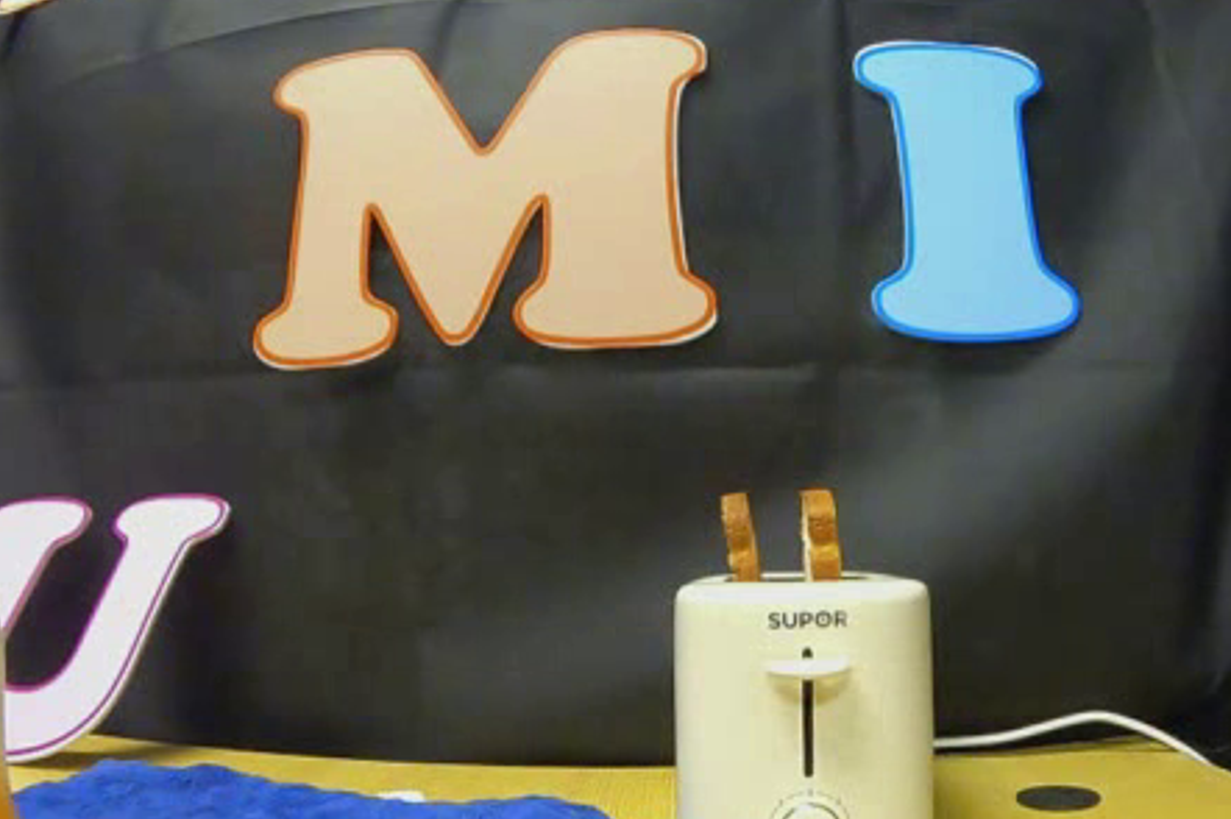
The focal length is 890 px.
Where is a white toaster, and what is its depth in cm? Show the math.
Position in the image: (806, 650)
Opposite edges: (675, 729), (931, 729)
Span in pixels = 931 - 675 = 256 px
Physical span ≈ 12.5 cm
Distance from the camera = focal length · physical span / span in pixels = 890 · 12.5 / 256 = 43.5 cm
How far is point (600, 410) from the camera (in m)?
0.674
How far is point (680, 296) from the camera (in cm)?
66.4
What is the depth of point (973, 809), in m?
0.542
